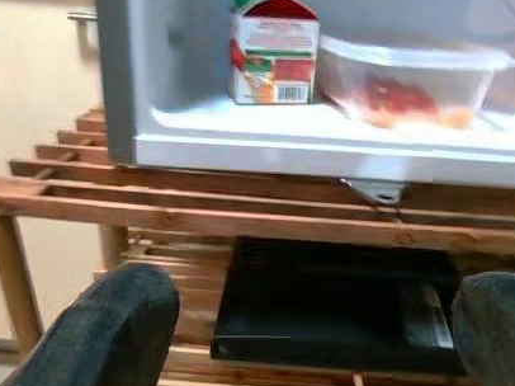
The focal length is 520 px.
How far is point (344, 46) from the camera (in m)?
0.409
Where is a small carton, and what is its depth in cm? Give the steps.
Position in the image: (275, 53)
Edges: (231, 36), (319, 36)
Span in the image = 319 - 231 = 88 px
Actual span ≈ 7.4 cm
Distance from the camera = focal length × actual span / span in the image = 520 × 7.4 / 88 = 43.7 cm
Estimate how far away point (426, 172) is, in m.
0.391
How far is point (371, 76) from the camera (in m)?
0.402
